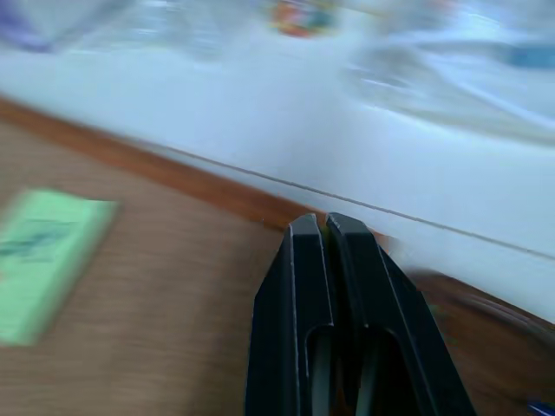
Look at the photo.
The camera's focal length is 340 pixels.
point (396, 100) z distance from camera: 23 cm
point (402, 87) camera range: 22 cm
range to point (43, 272): 16 cm
point (114, 191) depth (from camera): 19 cm
camera-nearest of point (355, 261) and point (40, 28): Point (355, 261)
